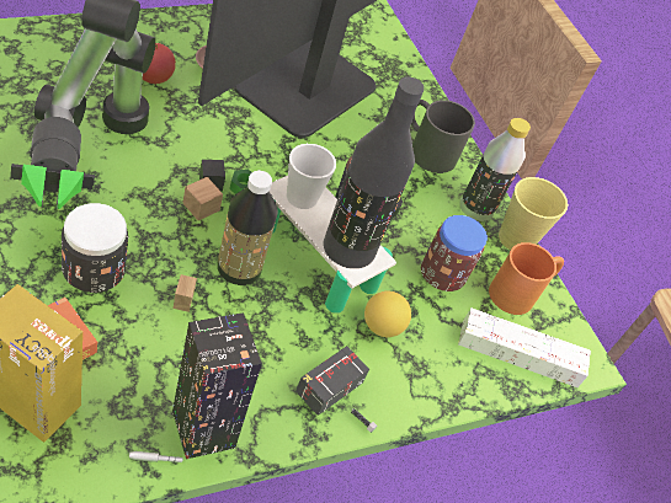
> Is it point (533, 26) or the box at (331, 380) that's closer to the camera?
The box at (331, 380)
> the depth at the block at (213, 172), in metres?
1.39 m
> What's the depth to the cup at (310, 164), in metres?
1.32 m
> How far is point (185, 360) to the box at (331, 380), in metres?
0.23 m
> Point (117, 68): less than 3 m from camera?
Yes
